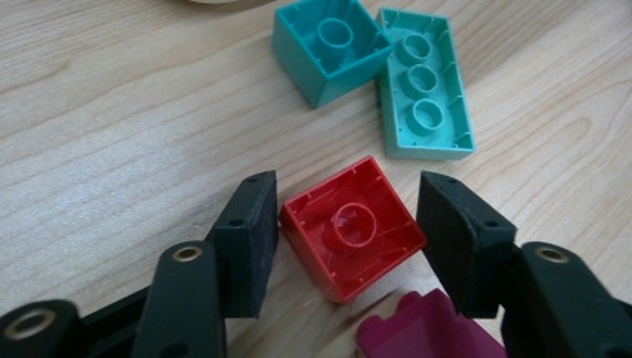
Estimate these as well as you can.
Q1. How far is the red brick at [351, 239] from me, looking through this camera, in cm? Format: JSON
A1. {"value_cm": 9.2}

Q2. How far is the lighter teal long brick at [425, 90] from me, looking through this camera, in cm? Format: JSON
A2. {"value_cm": 13.3}

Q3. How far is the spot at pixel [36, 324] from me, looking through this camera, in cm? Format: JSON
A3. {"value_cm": 5.0}

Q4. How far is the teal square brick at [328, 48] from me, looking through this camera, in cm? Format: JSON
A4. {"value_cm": 11.2}

